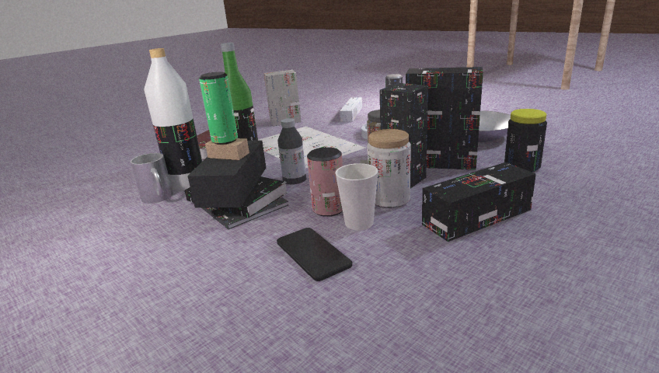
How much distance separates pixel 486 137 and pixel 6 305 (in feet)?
3.424

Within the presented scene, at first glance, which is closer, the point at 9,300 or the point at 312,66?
the point at 9,300

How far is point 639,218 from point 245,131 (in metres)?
0.834

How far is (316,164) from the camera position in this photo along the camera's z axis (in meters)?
0.795

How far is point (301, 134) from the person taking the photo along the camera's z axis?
1329 millimetres

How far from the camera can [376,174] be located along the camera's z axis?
751 millimetres

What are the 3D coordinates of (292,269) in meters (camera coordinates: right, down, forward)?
(-0.059, 0.132, 0.693)

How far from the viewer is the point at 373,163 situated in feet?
2.706

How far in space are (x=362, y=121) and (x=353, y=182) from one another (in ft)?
2.295

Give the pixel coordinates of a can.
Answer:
[218,107]

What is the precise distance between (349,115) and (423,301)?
891 millimetres

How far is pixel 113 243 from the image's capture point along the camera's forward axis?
2.654ft

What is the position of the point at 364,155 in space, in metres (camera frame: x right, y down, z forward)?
(0.090, -0.079, 1.124)

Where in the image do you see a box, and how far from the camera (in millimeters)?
(350,109), 1400 millimeters

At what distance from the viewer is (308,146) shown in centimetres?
122.1

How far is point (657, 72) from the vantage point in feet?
5.603

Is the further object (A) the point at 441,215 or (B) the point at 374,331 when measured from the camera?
(A) the point at 441,215

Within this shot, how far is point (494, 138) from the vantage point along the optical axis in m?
1.118

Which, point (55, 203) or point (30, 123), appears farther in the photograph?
point (30, 123)
